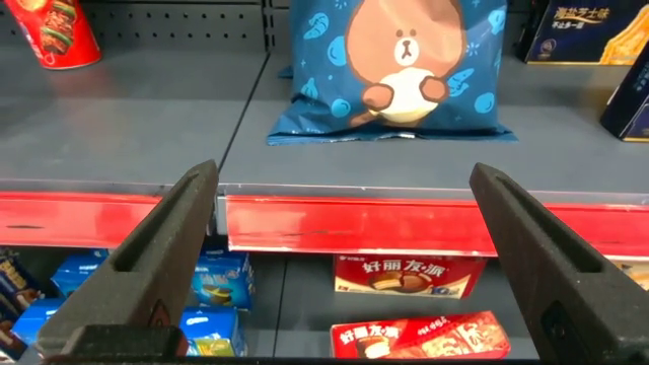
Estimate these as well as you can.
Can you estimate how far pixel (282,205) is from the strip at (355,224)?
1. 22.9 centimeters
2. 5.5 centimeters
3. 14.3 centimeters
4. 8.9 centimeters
2.
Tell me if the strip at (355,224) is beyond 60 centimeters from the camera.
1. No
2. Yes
1.
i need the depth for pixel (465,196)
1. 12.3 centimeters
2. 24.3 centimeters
2.
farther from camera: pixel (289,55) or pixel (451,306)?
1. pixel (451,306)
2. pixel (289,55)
1.
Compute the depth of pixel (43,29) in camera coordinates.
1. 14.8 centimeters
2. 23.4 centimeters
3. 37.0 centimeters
3.
